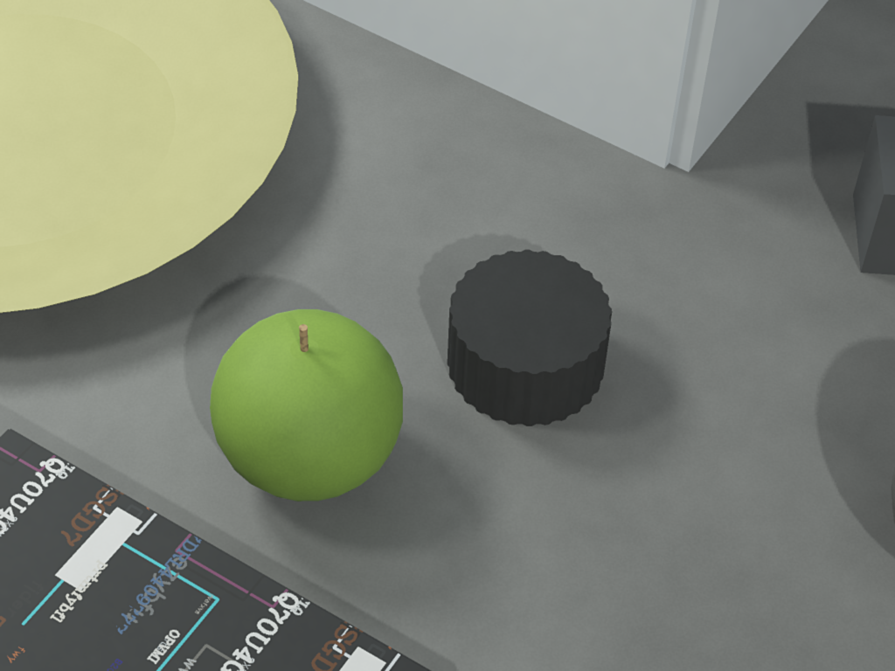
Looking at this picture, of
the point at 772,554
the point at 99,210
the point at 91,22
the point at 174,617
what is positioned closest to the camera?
the point at 174,617

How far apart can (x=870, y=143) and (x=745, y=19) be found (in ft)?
0.206

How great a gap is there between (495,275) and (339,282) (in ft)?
0.208

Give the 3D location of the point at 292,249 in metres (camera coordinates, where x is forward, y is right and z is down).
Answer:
(0.661, -0.055, -0.031)

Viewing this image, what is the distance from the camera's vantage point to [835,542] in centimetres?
58.7

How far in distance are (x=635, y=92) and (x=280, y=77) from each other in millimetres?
131

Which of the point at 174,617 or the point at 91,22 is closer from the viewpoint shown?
the point at 174,617

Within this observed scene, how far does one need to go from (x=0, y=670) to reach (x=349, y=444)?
0.120 meters

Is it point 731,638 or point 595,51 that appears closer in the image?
point 731,638

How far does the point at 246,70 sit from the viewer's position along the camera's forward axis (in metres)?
0.697

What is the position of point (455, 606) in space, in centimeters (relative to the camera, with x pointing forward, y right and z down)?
(56.9, 0.3, 8.3)

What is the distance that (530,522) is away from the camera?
0.589 meters

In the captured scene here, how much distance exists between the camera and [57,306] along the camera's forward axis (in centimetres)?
64.1

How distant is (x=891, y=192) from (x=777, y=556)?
0.135 metres

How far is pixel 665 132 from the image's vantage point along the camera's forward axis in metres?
0.678

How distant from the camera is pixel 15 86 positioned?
0.704 meters

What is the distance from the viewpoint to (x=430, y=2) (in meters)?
0.704

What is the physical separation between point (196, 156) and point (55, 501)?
0.169 meters

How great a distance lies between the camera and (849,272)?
66.1 centimetres

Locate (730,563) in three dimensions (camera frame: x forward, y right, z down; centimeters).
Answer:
(58.1, 8.9, 7.2)

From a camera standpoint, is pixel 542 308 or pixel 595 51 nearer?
pixel 542 308

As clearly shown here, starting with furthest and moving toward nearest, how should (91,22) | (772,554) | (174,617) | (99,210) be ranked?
(91,22) > (99,210) > (772,554) > (174,617)

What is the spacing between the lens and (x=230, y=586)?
53.9 centimetres
